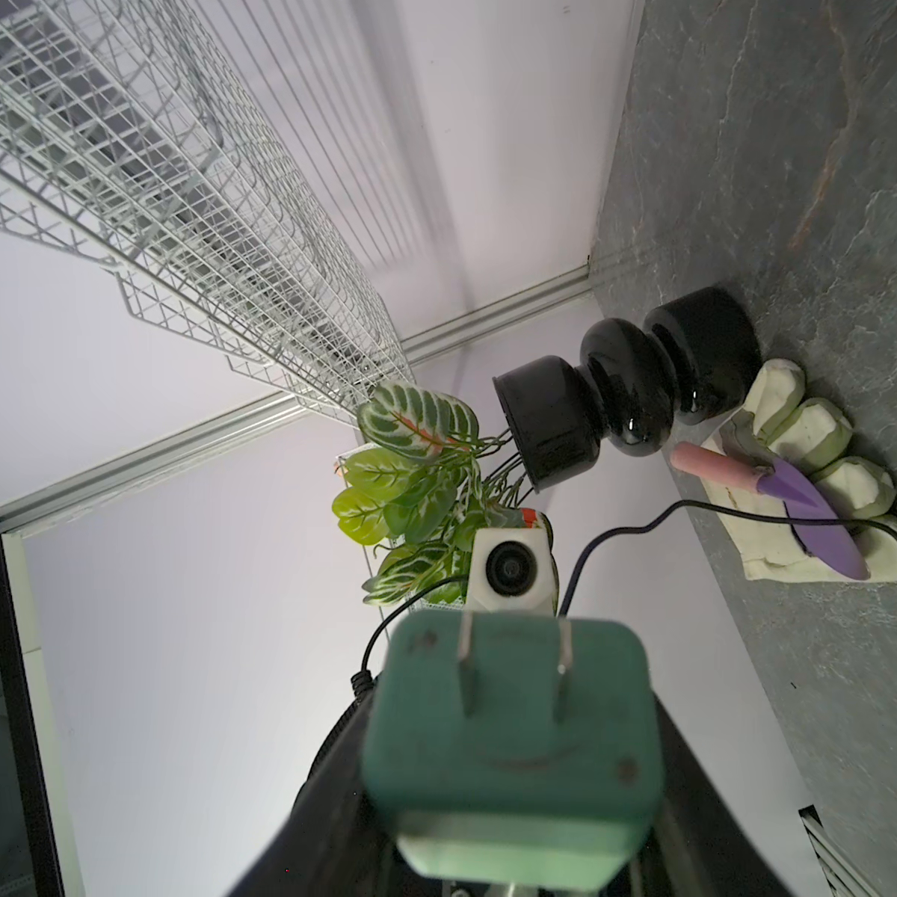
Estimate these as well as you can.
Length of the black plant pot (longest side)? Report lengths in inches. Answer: ~7.2 inches
